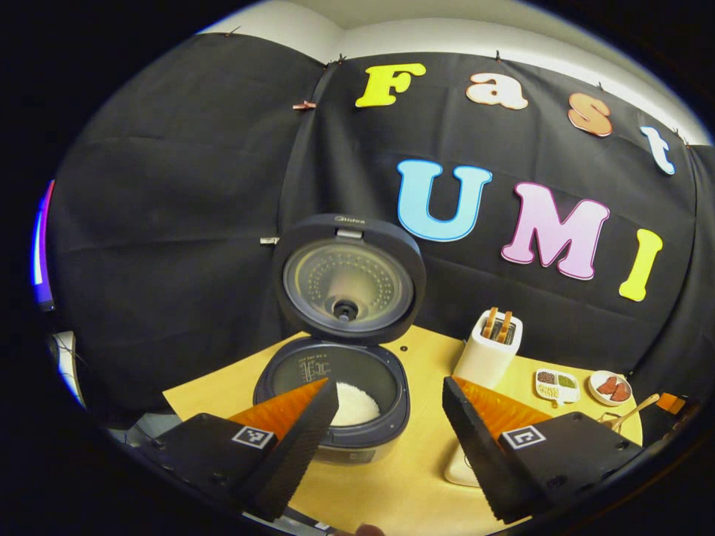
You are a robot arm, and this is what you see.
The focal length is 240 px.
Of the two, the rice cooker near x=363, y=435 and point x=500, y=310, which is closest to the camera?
The rice cooker near x=363, y=435 is the nearer one.
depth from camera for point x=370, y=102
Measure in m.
It's roughly 0.785m from the lens.
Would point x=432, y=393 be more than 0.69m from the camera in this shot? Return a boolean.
false
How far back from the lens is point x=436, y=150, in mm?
About 714mm.
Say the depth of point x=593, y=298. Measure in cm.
Point x=593, y=298 sits about 50.2cm away.
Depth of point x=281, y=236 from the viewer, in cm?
It's about 31.5cm away.
